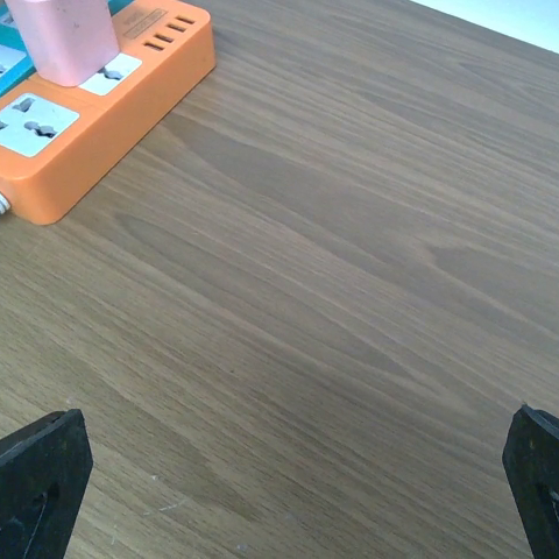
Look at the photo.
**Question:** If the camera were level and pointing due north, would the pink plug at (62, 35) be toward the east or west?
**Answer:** West

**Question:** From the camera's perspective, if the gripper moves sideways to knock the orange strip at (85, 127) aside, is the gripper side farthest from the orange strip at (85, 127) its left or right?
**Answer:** Right

